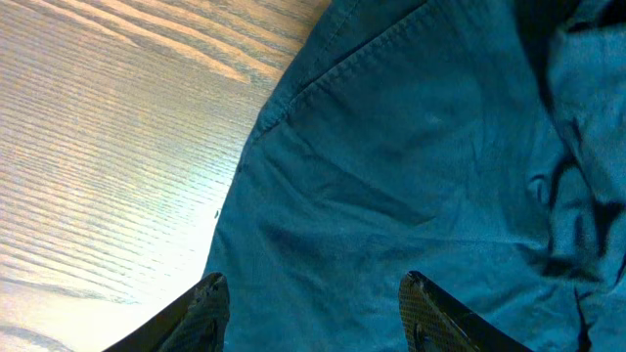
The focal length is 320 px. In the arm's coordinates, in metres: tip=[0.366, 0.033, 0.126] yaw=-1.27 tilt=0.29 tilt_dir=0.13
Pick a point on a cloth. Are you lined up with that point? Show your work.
Cloth: at (433, 161)
Where the gripper would land: (304, 193)
Offset right in the image ≈ 0.093 m
Offset up in the image ≈ 0.023 m
Image right, in the arm's axes = (cos(yaw), sin(yaw)) = (cos(-1.27), sin(-1.27)) = (0.296, -0.955)
Image up, in the arm's axes = (-sin(yaw), cos(yaw)) = (0.955, 0.296)
Move = offset right * image right + offset up * image up = 0.093 * (0.296, -0.955) + 0.023 * (0.955, 0.296) = (0.049, -0.082) m
Goal = tip + move = (0.366, 0.033) + (0.049, -0.082) = (0.415, -0.049) m
Distance to move = sqrt(0.049^2 + (-0.082)^2) = 0.096 m
Lined up (within 0.02 m)? 0.096 >= 0.02, so no
